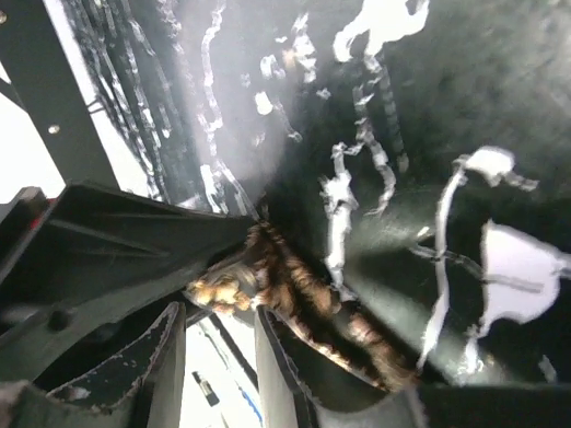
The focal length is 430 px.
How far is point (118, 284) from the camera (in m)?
0.149
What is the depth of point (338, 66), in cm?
8.7
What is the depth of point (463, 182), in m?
0.072
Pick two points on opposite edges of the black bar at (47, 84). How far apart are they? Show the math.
True span: about 4.8 cm
Edge pixels: (20, 98), (72, 72)
Apparent span = sqrt((72 - 20)^2 + (98 - 72)^2) = 58 px
